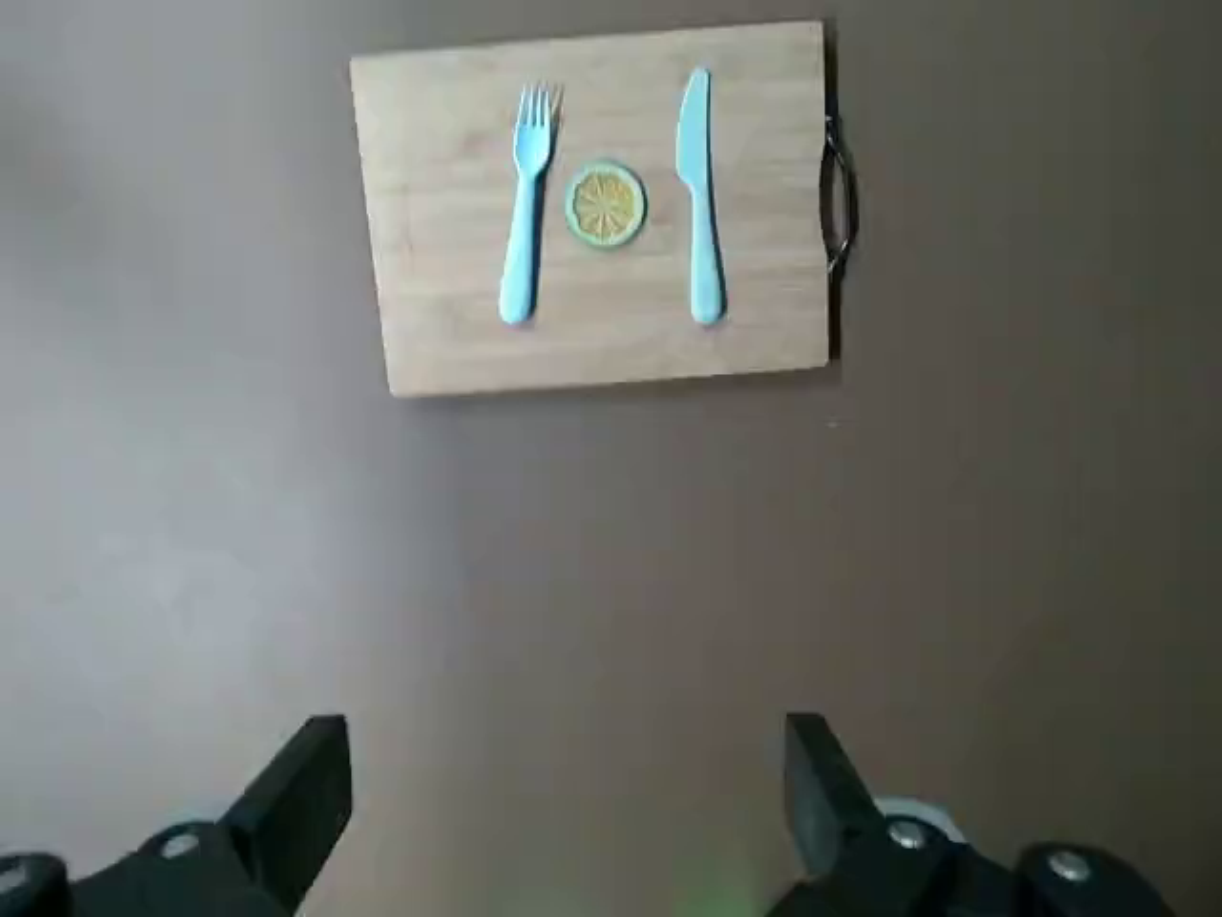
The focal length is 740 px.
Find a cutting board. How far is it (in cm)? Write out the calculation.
Position in the image: (434, 109)
Edges: (370, 227), (817, 194)
Size in the image = sqrt((817 - 370)^2 + (227 - 194)^2) = 448 px
Actual size ≈ 32.9 cm
Distance from the camera = focal length * actual size / size in the image = 740 * 32.9 / 448 = 54.3 cm
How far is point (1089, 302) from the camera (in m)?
0.550
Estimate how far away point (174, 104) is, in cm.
53.9
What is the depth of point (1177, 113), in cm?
52.3
